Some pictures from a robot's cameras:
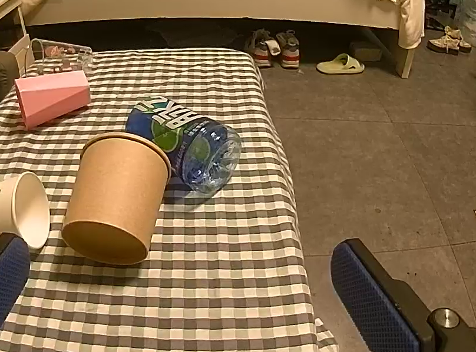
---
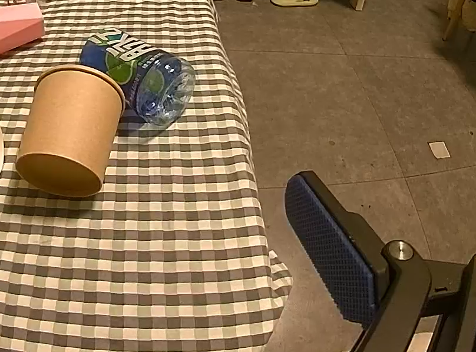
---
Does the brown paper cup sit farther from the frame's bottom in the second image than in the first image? yes
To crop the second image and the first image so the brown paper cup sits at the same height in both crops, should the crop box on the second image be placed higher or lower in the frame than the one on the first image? higher
